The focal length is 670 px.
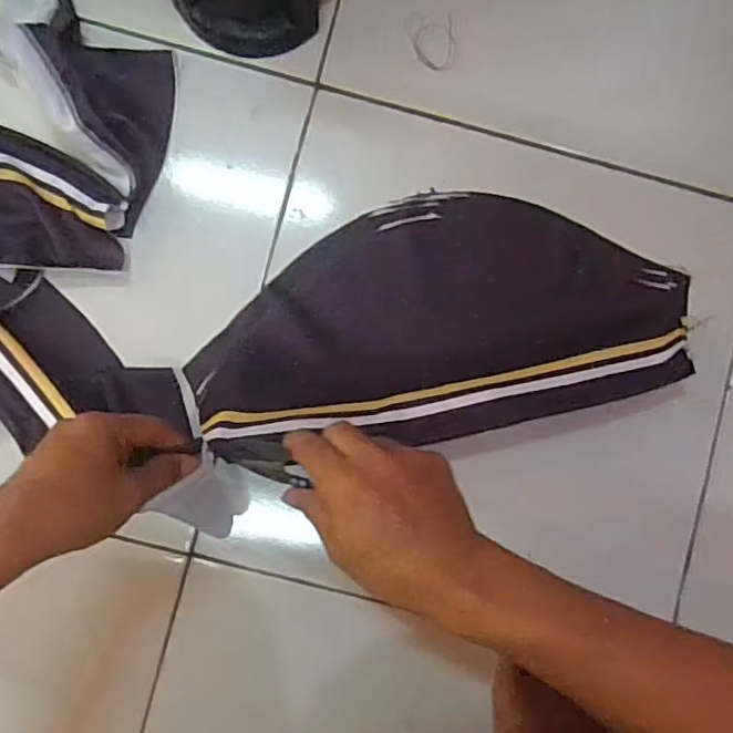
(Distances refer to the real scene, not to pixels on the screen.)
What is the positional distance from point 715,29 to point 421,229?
12.83 inches

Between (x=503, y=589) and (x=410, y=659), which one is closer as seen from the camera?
(x=503, y=589)

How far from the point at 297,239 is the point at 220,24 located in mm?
188

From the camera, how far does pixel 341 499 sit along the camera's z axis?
36.7 cm

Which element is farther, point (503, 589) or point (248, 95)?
point (248, 95)

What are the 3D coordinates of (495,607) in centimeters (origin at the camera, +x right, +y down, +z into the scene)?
(6.6, 12.3, 34.2)

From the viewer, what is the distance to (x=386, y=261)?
560mm

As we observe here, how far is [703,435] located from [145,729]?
51.6 cm

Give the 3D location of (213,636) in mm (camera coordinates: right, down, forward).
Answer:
(-123, 216, 535)

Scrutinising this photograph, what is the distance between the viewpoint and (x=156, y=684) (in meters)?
0.534

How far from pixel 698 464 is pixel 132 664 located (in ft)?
1.628

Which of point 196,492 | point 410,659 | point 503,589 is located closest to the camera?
point 503,589

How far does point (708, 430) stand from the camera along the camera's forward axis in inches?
22.26

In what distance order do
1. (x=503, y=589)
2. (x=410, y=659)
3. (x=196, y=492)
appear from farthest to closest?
(x=410, y=659), (x=196, y=492), (x=503, y=589)

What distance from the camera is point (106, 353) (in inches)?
21.06

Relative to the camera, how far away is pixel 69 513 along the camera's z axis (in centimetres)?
35.4

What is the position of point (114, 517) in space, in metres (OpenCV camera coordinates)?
(-0.141, 0.085, 0.373)

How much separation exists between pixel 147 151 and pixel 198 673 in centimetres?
42.5

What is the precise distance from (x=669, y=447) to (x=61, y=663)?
1.742ft

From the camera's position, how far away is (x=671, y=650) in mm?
338

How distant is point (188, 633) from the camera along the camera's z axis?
1.758 ft

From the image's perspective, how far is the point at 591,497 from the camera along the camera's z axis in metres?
0.575
